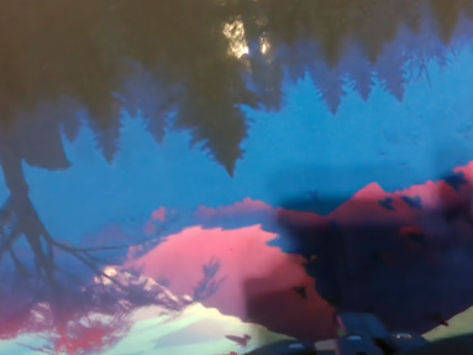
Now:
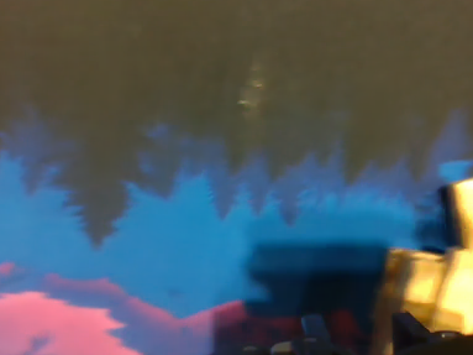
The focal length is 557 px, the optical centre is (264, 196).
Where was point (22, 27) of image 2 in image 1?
out of view
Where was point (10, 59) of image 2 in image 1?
[104, 24]
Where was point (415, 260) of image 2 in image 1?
out of view
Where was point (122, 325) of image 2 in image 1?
[277, 235]
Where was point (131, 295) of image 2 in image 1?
[274, 206]
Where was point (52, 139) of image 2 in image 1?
[163, 86]
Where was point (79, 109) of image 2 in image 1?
[179, 51]
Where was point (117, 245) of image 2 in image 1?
[249, 165]
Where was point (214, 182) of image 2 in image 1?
[319, 81]
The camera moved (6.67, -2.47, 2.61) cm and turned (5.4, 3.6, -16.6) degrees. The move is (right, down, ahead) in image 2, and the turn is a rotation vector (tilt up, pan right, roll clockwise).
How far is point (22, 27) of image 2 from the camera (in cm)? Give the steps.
Same point in image 1: out of view, so can't triangulate
Depth by eye: about 37.7 cm
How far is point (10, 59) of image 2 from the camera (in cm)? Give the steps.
Same point in image 1: (104, 24)
Lens distortion: small
With the camera's turn undone = (104, 24) rotated by (-5.4, -3.6, 16.6) degrees = (119, 34)
Parallax in x = 119 - 10 = 109 px
Pixels from centre = 119 - 264 = -145 px
Depth = (focal length * move right - pixels from centre * move ahead) / parallax = (557 * 6.67 - (-145) * 2.61) / 109 = (3715.19 - (-378.45)) / 109 = 4093.64 / 109 = 37.6 cm
